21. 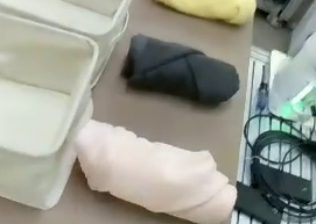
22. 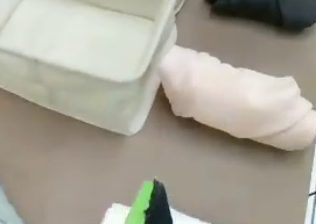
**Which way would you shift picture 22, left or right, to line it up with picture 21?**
left

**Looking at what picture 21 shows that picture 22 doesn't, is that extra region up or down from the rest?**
up

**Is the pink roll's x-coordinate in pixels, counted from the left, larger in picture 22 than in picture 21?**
yes

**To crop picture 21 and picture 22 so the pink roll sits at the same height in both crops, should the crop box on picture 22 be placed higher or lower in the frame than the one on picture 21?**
higher

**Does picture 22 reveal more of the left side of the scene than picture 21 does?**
yes

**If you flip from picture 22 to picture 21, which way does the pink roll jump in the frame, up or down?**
down

